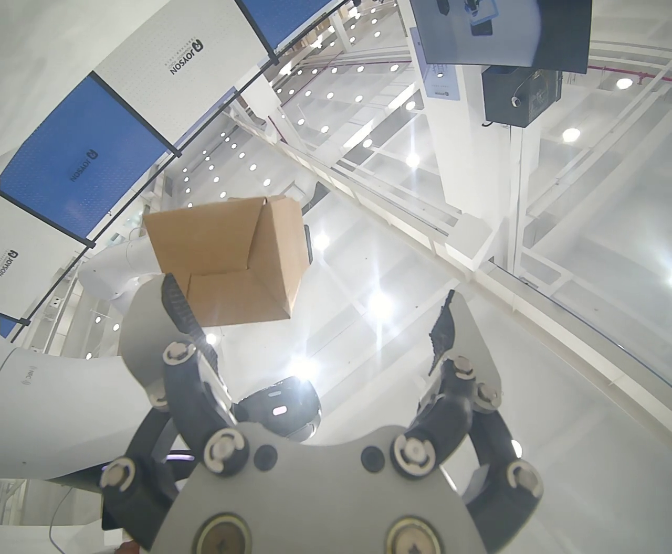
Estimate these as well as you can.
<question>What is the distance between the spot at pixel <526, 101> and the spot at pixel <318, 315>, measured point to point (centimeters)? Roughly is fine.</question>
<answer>It comes to 497 centimeters.</answer>
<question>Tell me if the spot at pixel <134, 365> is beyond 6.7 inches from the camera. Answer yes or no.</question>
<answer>no</answer>
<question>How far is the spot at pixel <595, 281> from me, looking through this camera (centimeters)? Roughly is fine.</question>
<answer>Maybe 408 centimeters.</answer>
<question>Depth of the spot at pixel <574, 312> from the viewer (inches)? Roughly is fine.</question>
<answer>About 161 inches.</answer>
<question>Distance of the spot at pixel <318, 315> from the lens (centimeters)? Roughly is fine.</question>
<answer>Estimated at 598 centimeters.</answer>
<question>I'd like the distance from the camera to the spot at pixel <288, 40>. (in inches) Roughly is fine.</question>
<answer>Looks like 99 inches.</answer>
